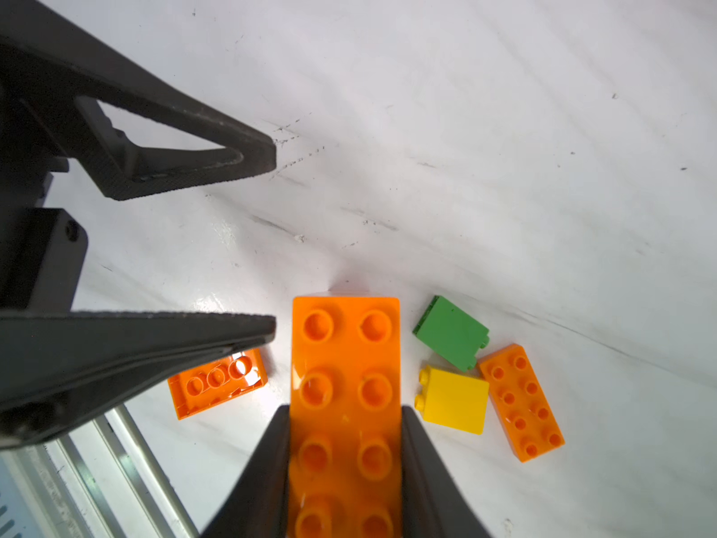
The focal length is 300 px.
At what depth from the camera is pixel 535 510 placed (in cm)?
21.4

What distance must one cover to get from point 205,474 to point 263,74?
282 mm

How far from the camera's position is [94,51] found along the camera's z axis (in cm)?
7.8

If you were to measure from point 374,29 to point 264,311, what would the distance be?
22.2cm

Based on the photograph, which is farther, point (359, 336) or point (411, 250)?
point (411, 250)

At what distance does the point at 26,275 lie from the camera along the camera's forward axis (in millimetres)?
87

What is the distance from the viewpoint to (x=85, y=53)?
0.077 metres

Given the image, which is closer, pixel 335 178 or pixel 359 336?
pixel 359 336

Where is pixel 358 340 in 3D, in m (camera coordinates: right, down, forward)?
(0.000, 0.018, 0.084)

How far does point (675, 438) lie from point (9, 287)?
0.358m

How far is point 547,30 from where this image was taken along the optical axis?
9.26 inches

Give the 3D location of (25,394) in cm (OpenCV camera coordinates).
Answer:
(-6.7, 2.3, 5.8)

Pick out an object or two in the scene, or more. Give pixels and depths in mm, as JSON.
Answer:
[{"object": "long orange brick", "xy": [345, 353], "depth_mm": 84}]

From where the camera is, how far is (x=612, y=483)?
215 millimetres

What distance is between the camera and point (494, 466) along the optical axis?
0.215 meters

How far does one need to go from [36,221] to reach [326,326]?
0.332ft

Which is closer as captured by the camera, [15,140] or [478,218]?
[15,140]

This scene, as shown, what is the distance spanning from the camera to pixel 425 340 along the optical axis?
0.672 feet
